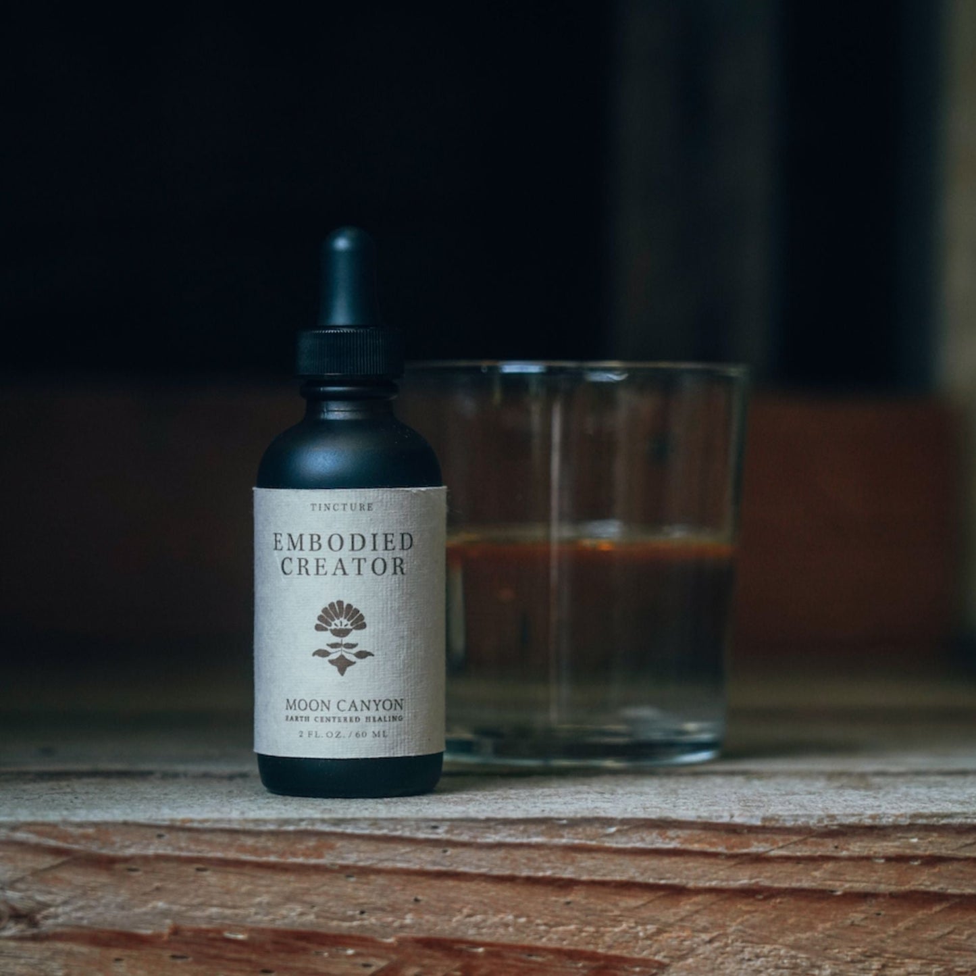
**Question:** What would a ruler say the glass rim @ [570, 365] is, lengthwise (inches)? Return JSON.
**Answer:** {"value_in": 3.1}

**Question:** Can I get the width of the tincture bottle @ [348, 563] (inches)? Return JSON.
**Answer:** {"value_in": 1.5}

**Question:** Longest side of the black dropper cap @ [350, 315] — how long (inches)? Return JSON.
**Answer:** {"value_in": 1.2}

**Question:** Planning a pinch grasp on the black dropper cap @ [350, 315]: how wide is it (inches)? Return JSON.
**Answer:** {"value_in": 0.8}

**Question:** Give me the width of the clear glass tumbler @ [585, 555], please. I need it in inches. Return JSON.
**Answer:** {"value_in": 3.6}

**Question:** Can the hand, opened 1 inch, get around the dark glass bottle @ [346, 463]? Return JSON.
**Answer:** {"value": false}

